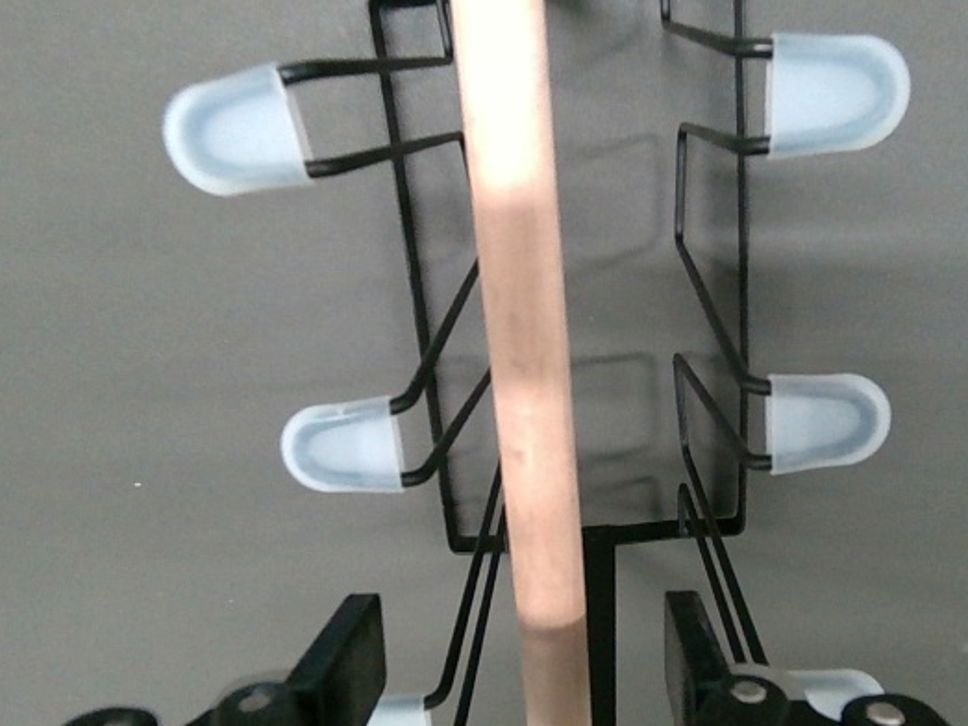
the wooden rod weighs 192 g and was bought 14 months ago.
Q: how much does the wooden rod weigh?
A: 192 g
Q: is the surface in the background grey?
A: yes, the background surface is grey.
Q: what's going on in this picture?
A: a light wooden rod runs in front of a black wire rack with clear-capped prongs, on a grey surface, with black gripper fingers at the bottom.
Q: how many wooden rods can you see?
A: just one
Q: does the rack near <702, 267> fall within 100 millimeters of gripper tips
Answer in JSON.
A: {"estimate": false}
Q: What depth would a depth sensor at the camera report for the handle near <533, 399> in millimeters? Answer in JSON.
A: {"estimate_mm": 118}
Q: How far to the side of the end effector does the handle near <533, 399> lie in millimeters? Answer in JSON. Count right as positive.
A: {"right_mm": 4}
